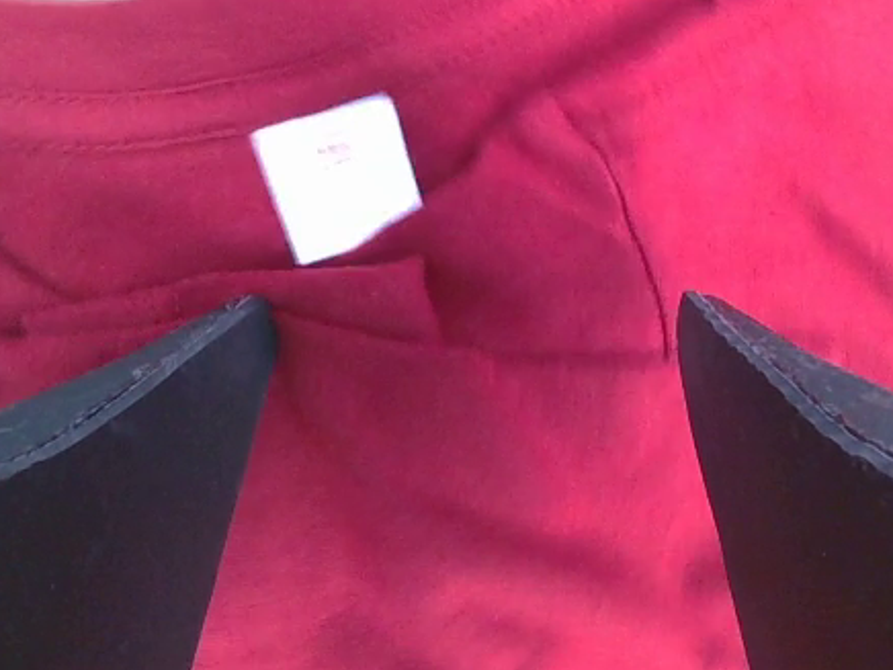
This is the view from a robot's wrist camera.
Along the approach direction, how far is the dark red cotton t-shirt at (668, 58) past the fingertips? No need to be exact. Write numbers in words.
Forty-one millimetres.
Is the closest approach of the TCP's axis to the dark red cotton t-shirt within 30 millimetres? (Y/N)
N.
